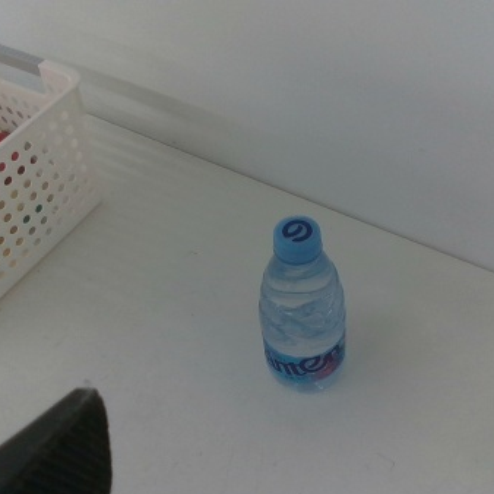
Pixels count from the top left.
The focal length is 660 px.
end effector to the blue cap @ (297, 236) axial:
31.1 centimetres
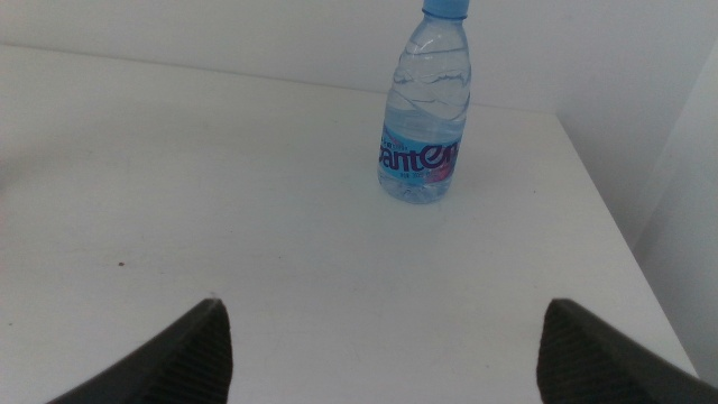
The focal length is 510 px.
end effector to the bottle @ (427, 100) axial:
28.9 centimetres
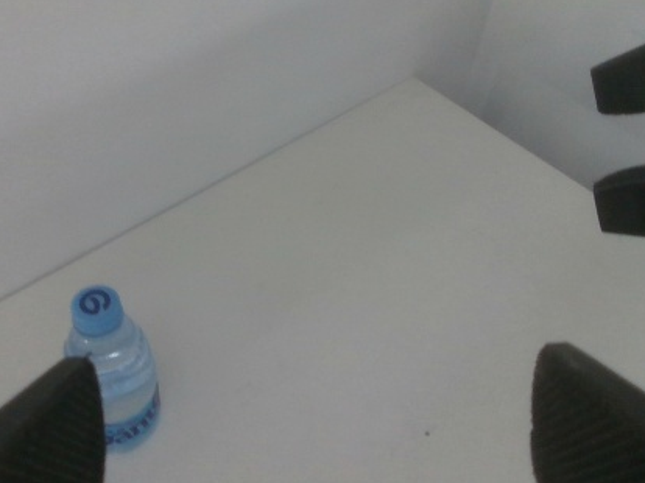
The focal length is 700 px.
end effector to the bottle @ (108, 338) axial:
31.1 centimetres
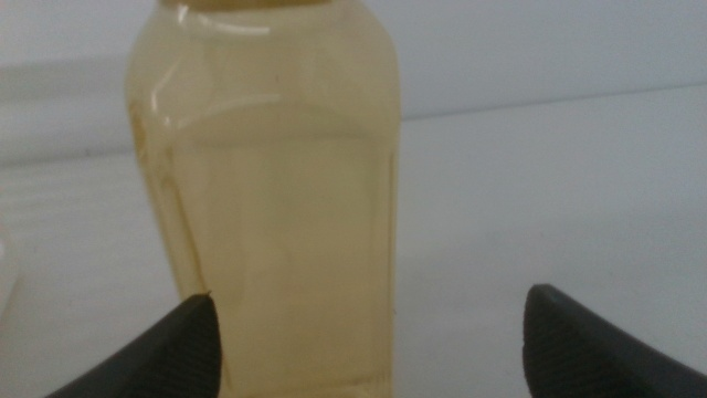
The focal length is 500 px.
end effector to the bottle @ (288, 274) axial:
11.8 centimetres
